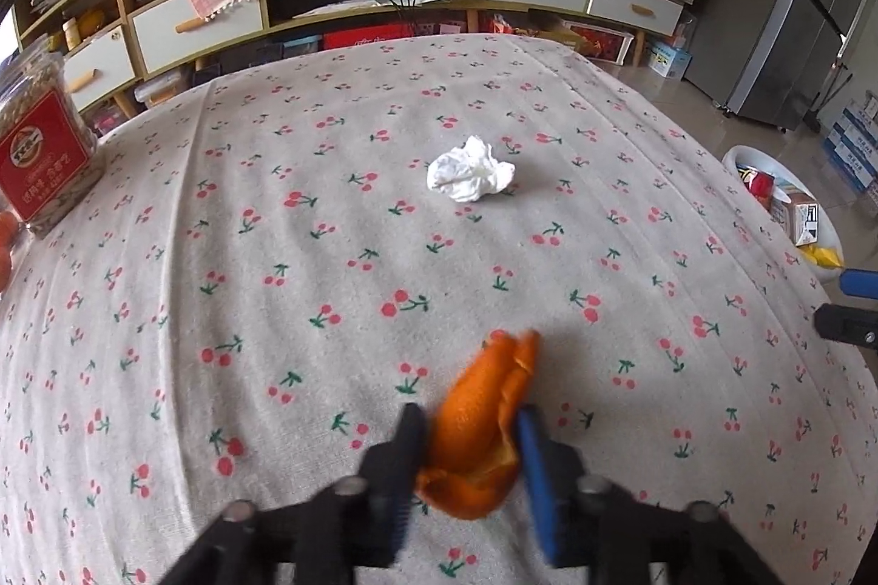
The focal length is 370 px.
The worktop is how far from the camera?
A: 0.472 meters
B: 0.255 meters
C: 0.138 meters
C
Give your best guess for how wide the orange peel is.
0.024 meters.
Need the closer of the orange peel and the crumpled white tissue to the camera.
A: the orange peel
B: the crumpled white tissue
A
